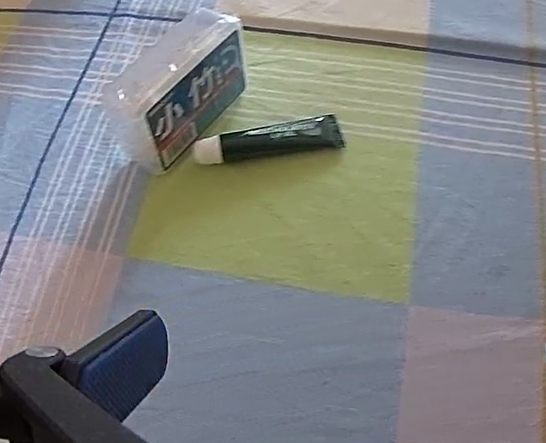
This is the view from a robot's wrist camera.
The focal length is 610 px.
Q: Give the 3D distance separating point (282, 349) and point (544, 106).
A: 213 millimetres
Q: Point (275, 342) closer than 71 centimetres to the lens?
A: yes
